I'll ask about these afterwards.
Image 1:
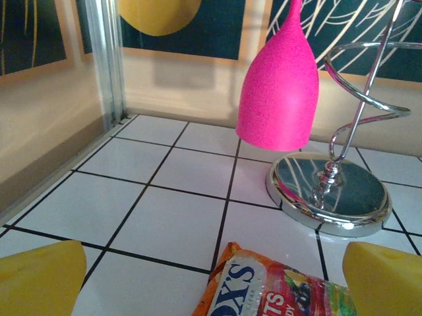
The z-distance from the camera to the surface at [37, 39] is 34.4cm.
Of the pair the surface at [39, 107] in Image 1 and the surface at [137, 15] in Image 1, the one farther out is the surface at [137, 15] in Image 1.
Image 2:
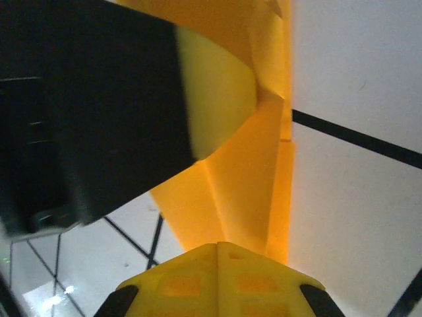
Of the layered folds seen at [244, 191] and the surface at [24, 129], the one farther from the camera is the layered folds seen at [244, 191].
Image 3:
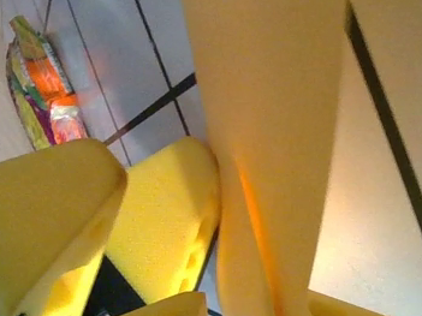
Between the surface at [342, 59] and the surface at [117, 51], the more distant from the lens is the surface at [117, 51].
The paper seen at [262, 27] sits 10.7cm from the camera.
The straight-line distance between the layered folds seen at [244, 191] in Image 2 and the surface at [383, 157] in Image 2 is 5.0cm.
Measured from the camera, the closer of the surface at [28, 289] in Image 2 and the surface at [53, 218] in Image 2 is the surface at [53, 218] in Image 2.
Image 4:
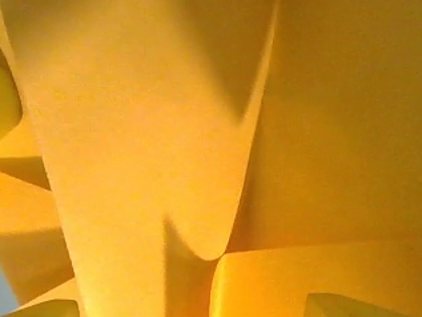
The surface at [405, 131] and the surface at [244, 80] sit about 3.4cm from each other.
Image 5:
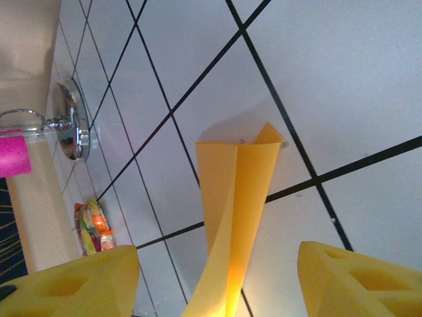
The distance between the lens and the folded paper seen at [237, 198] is 17.8cm.
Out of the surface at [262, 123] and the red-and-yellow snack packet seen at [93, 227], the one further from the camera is the red-and-yellow snack packet seen at [93, 227].
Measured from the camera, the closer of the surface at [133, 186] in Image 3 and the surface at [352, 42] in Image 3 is the surface at [352, 42] in Image 3.
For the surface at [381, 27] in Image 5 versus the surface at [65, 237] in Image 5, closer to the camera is the surface at [381, 27] in Image 5.
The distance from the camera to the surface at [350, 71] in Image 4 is 10.6cm.
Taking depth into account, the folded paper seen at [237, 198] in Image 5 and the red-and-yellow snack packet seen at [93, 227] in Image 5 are 32.2cm apart.
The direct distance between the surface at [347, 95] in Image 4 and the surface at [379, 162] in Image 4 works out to 1.5cm.
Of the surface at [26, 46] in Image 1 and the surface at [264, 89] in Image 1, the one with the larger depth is the surface at [26, 46] in Image 1.
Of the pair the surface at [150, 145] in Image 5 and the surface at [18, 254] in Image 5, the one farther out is the surface at [18, 254] in Image 5.
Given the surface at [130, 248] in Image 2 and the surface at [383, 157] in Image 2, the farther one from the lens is the surface at [130, 248] in Image 2.
